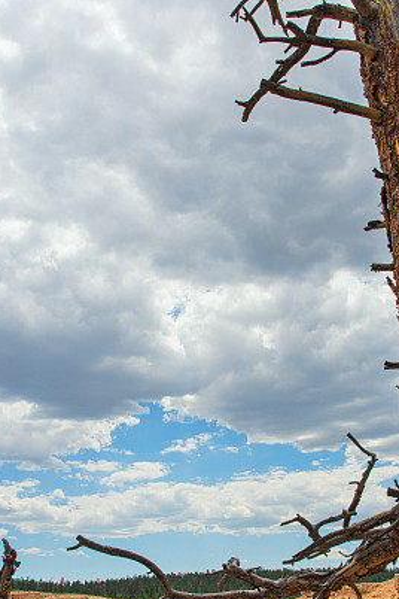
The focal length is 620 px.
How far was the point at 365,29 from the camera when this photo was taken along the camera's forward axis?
2870 millimetres

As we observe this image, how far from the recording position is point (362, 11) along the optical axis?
9.14ft

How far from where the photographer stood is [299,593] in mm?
3233

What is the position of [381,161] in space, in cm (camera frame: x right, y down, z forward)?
(80, -60, 270)

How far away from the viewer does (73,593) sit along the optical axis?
64.5 meters

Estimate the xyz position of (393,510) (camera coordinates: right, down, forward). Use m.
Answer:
(1.03, 1.12, 3.10)

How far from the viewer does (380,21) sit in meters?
2.81

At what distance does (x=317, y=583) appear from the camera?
3171 millimetres

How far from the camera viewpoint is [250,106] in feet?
9.31

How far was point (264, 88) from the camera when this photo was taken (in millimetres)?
2672

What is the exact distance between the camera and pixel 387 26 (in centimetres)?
280

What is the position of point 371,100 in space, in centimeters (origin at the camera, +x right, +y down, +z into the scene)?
(78, -89, 281)
